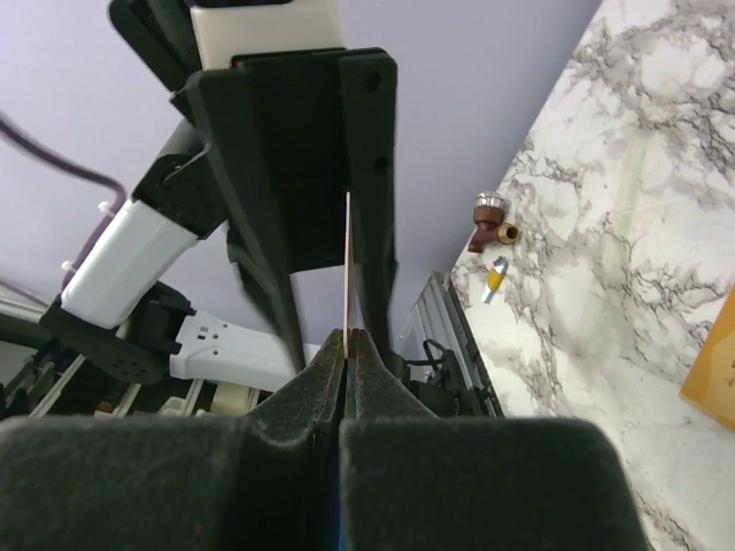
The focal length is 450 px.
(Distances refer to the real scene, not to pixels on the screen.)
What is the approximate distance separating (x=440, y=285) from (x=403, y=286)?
3.15 inches

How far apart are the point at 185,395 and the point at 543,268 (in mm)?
2521

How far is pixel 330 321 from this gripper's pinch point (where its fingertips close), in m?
0.70

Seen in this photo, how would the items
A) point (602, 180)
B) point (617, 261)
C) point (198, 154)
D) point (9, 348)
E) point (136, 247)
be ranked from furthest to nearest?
point (9, 348)
point (602, 180)
point (617, 261)
point (136, 247)
point (198, 154)

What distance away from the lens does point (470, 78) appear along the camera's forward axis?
638 millimetres

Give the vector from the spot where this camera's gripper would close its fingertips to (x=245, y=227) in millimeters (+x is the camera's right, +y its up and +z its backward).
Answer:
(-42, 39, -22)

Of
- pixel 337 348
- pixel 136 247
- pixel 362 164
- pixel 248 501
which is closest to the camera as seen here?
pixel 248 501

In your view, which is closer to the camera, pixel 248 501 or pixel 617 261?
pixel 248 501

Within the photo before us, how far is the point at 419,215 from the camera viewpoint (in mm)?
743

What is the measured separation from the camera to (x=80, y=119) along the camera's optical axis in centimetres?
60.4

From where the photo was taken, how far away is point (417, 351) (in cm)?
75.4

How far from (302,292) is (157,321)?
0.37m

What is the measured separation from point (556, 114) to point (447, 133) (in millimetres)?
162

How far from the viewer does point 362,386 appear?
0.305ft

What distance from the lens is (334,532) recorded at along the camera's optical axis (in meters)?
0.07

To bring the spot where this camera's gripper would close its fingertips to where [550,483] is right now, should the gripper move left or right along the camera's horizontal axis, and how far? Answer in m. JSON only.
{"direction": "right", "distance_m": 0.018}

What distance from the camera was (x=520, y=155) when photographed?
0.62m

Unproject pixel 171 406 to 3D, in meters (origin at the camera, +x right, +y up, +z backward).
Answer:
(-1.119, -0.726, -2.520)

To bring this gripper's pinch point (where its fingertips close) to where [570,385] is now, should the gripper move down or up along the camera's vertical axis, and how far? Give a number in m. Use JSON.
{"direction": "down", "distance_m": 0.075}

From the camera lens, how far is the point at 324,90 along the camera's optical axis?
0.571 ft

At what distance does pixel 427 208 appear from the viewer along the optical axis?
2.419 ft

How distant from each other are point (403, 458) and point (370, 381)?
0.06 metres

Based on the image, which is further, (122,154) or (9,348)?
(9,348)

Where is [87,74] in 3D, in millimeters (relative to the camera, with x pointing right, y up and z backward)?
(-363, 261, -571)

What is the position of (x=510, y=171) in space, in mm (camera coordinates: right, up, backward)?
(199, 152, -641)

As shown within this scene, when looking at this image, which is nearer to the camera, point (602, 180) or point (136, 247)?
point (136, 247)
